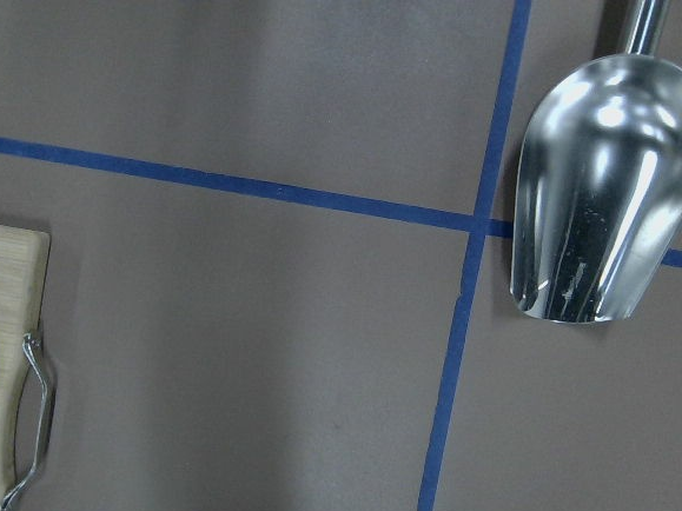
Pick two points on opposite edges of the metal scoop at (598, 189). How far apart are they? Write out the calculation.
True size ≈ 14.4 cm
Edges: (592, 322), (606, 57)
Apparent size = √((606 − 592)² + (322 − 57)²) = 265 px
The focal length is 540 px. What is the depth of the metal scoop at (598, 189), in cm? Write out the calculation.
Distance = focal length × true size / apparent size = 540 × 14.4 / 265 = 29.3 cm
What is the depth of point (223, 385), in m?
0.343
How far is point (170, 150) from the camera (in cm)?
33.7
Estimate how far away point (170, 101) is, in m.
0.335
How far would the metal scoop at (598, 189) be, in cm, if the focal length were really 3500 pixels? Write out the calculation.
Distance = focal length × true size / apparent size = 3500 × 14.4 / 265 = 190.2 cm
